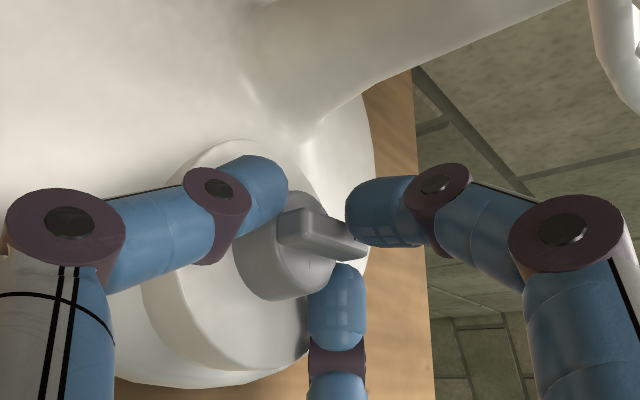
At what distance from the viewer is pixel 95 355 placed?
6.2 cm

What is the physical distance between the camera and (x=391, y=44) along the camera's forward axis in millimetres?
131

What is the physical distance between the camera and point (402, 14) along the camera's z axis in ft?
0.408

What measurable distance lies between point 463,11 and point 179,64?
0.258 feet

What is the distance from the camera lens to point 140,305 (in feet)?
0.411

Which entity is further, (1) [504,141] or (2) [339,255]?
(1) [504,141]

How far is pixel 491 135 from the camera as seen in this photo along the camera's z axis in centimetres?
52.9

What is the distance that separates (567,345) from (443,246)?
0.042 metres

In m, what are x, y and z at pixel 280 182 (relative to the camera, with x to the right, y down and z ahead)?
(-0.010, -0.004, 0.121)

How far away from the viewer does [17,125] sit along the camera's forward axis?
4.28 inches

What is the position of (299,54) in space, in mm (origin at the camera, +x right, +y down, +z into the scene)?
(-6, -43, 141)

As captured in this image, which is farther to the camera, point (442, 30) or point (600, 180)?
point (600, 180)

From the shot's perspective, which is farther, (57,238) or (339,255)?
(339,255)

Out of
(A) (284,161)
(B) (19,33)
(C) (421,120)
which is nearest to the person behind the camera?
(B) (19,33)

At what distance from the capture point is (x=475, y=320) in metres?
1.815

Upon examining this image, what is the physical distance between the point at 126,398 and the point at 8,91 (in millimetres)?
88

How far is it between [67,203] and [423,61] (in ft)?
0.338

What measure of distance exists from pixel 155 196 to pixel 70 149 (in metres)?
0.039

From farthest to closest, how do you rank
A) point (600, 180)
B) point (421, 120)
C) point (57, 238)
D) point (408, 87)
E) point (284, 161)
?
point (600, 180) > point (421, 120) > point (408, 87) > point (284, 161) > point (57, 238)

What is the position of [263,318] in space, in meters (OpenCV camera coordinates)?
(-0.016, 0.034, 0.135)

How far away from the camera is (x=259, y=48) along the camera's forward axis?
14.5cm

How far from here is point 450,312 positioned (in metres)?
1.748

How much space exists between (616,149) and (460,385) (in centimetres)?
158.4
